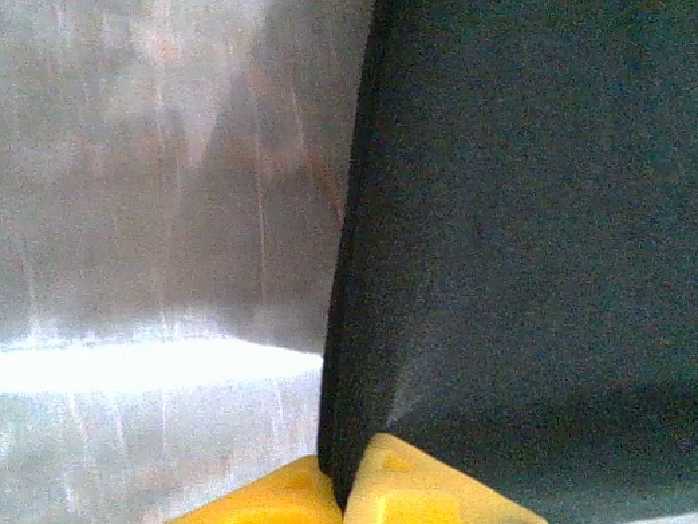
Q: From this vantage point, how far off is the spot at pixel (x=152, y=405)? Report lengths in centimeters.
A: The spot at pixel (x=152, y=405) sits about 11.7 centimeters away.
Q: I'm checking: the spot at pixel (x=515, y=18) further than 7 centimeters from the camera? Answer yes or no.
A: yes
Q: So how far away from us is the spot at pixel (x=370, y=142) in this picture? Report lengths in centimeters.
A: Looks like 11.5 centimeters.
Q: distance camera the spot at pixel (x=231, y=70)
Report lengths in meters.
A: 0.098 meters.
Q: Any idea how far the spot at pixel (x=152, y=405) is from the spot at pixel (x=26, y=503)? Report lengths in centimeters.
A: That's roughly 3.4 centimeters.
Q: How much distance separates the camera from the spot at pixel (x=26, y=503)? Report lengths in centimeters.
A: Depth: 11.1 centimeters.
